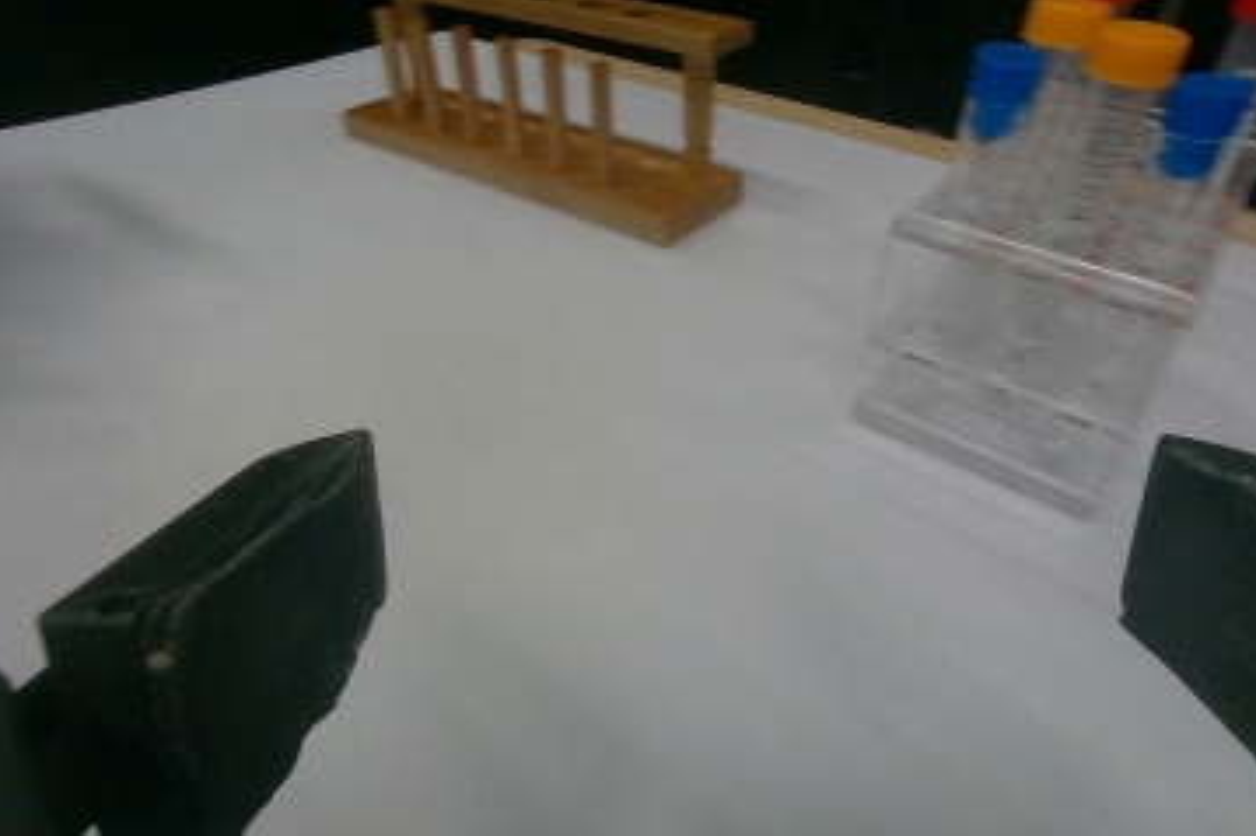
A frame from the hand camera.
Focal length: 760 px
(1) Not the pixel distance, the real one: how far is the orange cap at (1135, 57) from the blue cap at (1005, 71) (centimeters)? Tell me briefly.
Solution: approx 3.5cm
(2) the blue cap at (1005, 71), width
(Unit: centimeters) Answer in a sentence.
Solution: That'd be about 1.4cm.
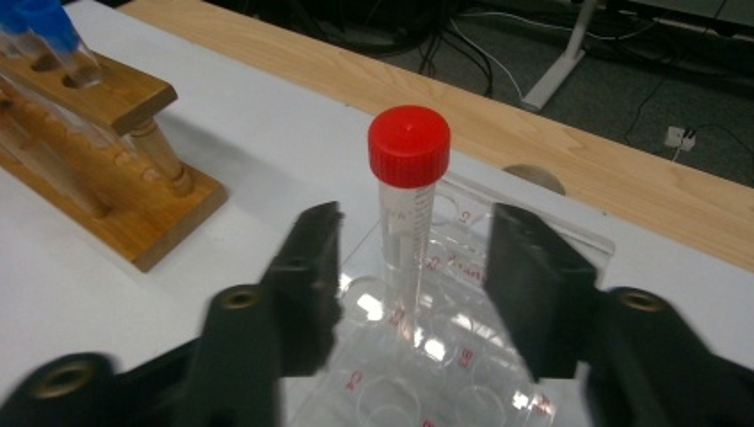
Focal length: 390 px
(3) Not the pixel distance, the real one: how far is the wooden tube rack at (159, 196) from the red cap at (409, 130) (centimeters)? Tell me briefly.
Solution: approx 20.1cm
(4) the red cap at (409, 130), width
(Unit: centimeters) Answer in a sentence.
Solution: That'd be about 2.0cm.
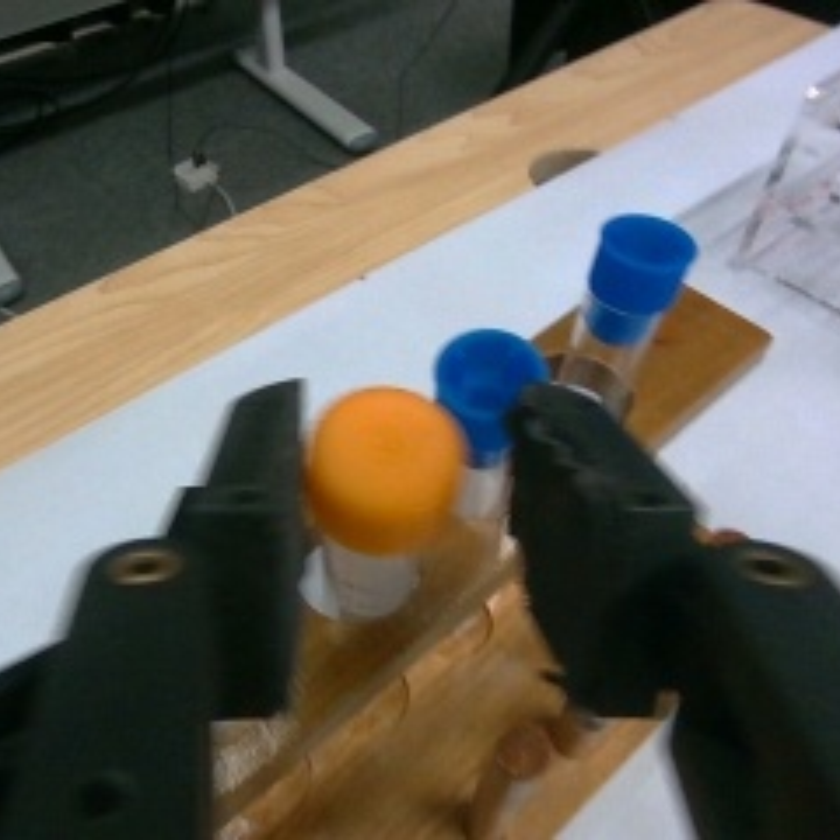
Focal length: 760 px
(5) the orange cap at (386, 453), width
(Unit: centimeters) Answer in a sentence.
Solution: That'd be about 1.9cm.
